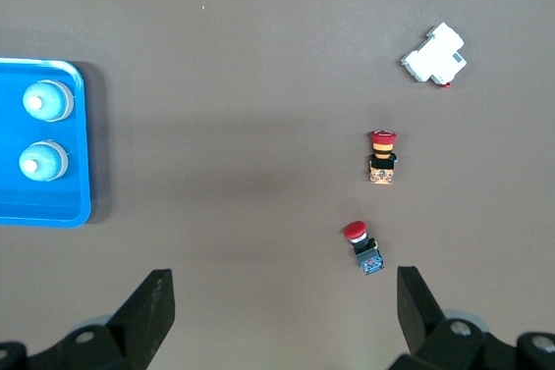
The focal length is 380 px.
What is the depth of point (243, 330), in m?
0.65
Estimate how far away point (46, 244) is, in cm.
63.9
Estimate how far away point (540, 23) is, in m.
0.55
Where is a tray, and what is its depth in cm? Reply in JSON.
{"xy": [26, 202], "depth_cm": 62.4}
